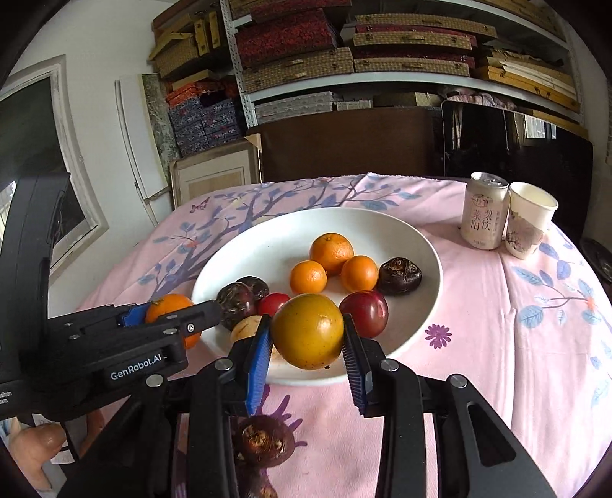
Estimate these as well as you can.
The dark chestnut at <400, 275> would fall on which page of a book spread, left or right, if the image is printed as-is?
Right.
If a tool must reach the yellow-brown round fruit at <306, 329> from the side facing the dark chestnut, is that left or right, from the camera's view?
Right.
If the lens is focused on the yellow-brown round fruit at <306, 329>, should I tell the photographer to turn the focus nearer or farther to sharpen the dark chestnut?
Farther.
